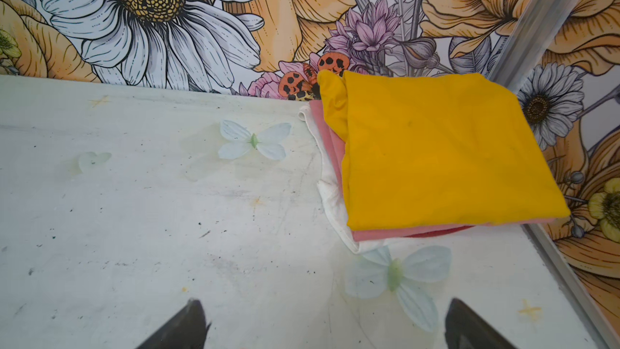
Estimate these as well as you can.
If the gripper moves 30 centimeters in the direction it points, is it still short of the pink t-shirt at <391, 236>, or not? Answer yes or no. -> no
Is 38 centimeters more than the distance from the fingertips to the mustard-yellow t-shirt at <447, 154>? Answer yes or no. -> yes
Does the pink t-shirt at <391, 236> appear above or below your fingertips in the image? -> above
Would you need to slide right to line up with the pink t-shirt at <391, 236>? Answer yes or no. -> yes
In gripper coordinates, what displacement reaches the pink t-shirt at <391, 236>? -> right 6.4 centimeters, then down 6.4 centimeters, then forward 11.7 centimeters
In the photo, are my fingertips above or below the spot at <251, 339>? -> above
